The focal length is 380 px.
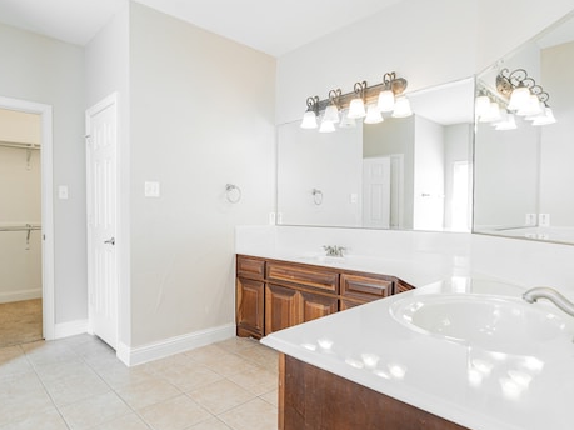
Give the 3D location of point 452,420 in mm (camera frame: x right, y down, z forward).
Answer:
(266, 336, 645)

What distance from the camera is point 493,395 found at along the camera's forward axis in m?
0.68

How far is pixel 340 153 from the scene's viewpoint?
10.3 feet

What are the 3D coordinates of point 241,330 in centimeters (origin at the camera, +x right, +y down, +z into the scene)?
(-40, 100, 320)

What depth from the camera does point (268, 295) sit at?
298 cm

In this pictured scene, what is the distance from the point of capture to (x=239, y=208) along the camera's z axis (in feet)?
10.7

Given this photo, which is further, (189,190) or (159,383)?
(189,190)

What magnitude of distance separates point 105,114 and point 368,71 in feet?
6.68

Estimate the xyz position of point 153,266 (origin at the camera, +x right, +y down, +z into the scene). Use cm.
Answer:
(-99, 38, 267)

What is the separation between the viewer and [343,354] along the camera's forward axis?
84 centimetres

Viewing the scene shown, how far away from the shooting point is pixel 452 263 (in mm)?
2463

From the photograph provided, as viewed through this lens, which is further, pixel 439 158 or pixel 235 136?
pixel 235 136

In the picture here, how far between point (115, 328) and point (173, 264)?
66cm

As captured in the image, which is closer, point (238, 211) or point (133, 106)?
point (133, 106)

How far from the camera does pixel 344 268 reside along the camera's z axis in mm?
2476

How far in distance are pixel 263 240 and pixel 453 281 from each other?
1.93 metres

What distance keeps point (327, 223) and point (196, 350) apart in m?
1.47

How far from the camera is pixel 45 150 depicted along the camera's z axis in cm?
294

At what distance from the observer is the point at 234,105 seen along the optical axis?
321cm

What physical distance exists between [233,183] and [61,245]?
157cm

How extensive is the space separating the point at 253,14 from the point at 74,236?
7.67 feet
